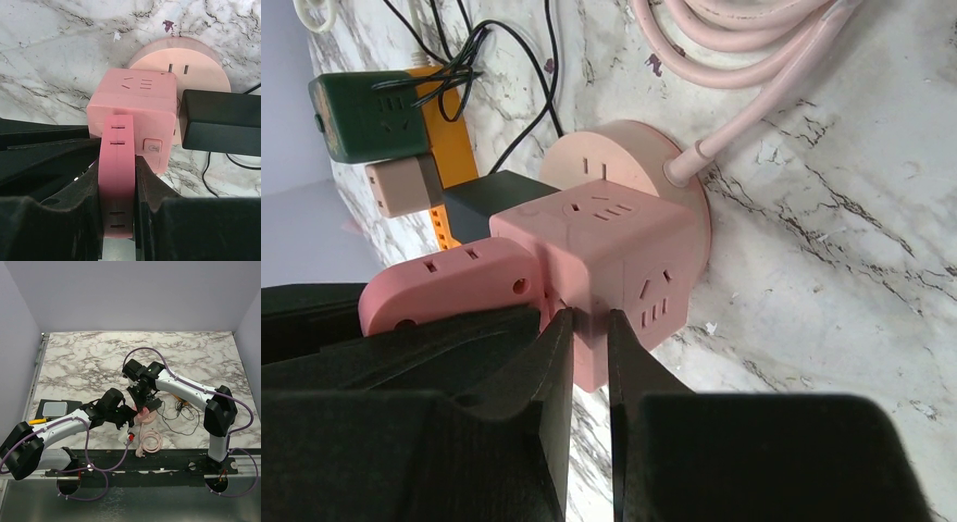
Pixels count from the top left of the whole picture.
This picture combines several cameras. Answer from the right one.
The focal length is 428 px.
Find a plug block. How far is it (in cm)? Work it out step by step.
Pixel: (452, 285)
Endpoints: (362, 295), (540, 272)
Apparent size = √((540 − 362)² + (295 − 272)²) = 179 px
Physical size ≈ 5.2 cm
Depth = focal length × physical size / apparent size = 428 × 5.2 / 179 = 12.4 cm
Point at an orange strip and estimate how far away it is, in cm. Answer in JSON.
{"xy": [446, 141], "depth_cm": 32.7}
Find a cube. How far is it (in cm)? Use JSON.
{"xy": [610, 245], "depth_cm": 14.4}
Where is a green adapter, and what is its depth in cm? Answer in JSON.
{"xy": [370, 114], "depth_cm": 28.3}
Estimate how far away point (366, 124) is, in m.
0.283
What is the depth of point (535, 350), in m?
0.105
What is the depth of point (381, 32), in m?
0.388
